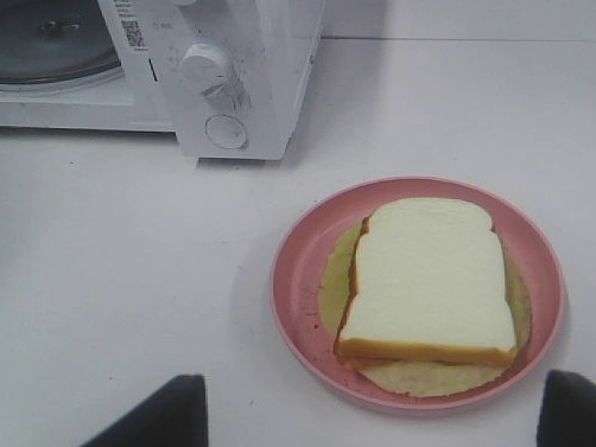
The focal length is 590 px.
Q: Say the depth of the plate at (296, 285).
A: 448 millimetres
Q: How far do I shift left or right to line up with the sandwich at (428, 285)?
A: right 42 millimetres
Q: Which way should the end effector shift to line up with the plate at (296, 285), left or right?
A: left
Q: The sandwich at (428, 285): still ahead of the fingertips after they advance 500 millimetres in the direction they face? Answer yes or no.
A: no
